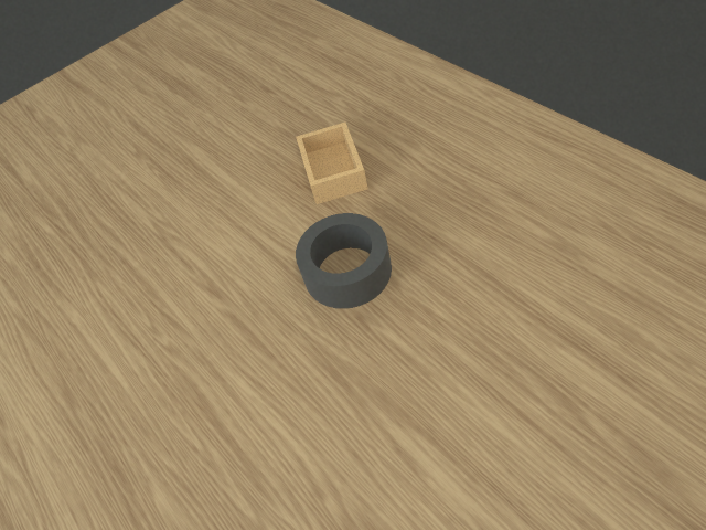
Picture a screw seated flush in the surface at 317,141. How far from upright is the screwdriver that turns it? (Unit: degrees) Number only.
90
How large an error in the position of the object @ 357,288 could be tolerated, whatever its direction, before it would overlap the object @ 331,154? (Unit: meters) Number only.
0.074
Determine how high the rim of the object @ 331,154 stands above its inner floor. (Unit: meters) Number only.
0.029
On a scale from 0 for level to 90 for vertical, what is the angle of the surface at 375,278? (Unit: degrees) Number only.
89
